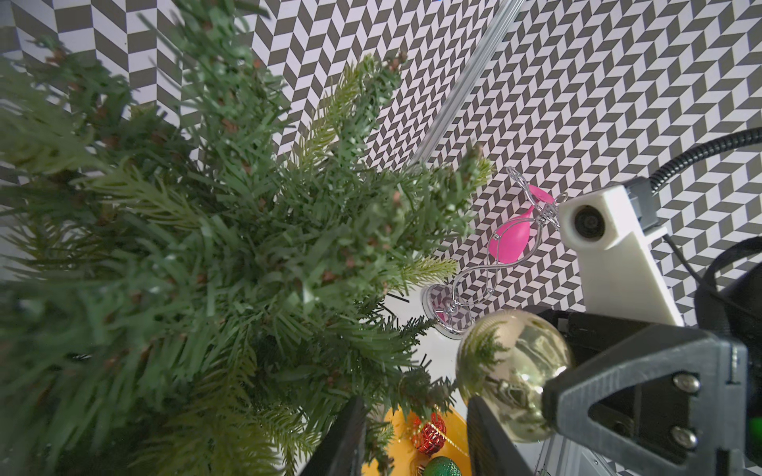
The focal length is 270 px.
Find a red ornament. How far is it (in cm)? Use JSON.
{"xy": [430, 433], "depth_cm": 43.0}
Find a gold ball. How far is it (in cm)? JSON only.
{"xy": [514, 352], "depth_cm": 11.9}
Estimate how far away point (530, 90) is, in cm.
60.0
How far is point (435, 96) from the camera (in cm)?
64.7
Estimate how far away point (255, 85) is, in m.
0.093
